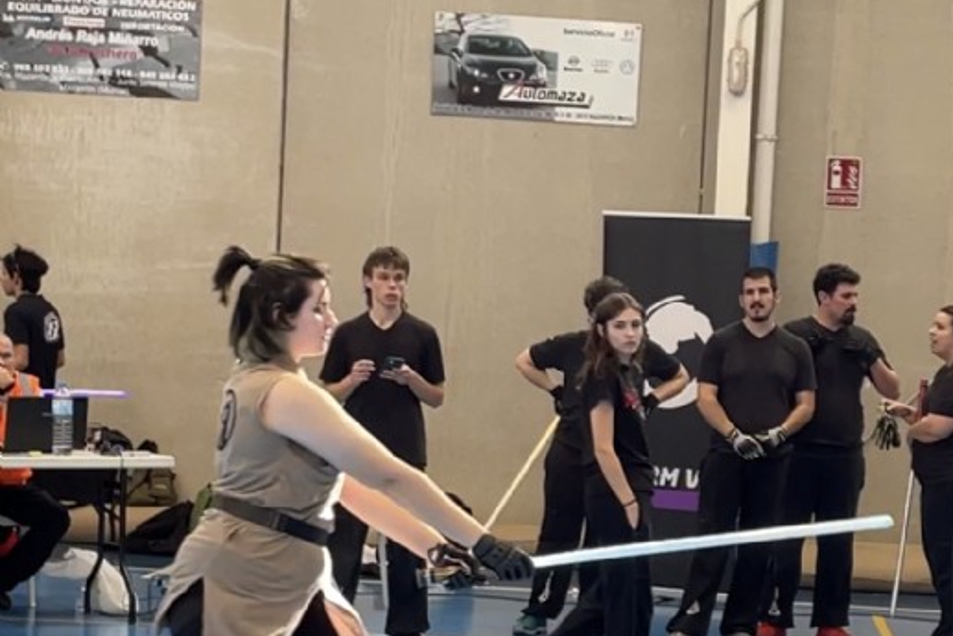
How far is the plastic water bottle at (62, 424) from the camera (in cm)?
1021.9
